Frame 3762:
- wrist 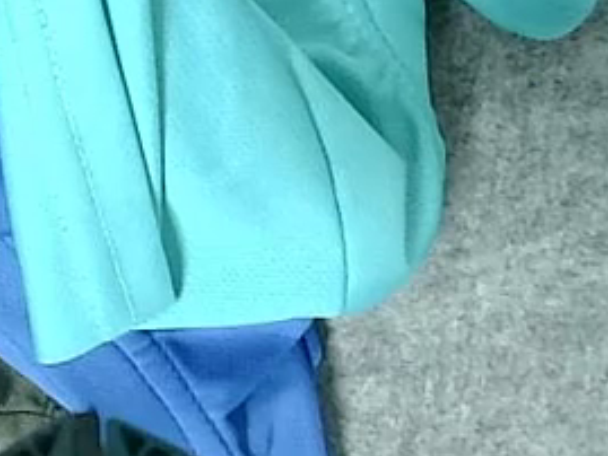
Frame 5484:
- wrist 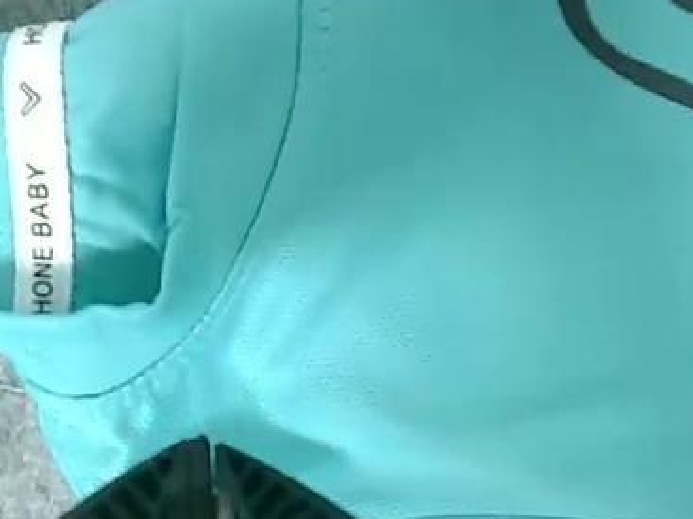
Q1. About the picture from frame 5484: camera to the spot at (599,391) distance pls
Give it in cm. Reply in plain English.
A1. The estimated depth of the spot at (599,391) from the camera is 16.6 cm.

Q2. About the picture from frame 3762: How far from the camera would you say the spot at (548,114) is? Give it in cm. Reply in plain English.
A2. Measured from the camera, the spot at (548,114) is 24.8 cm away.

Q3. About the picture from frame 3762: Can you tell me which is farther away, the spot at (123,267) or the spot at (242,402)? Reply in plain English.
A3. Of the spot at (123,267) and the spot at (242,402), the one with the larger depth is the spot at (242,402).

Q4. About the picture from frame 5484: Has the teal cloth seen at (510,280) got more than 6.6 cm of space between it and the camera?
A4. Yes

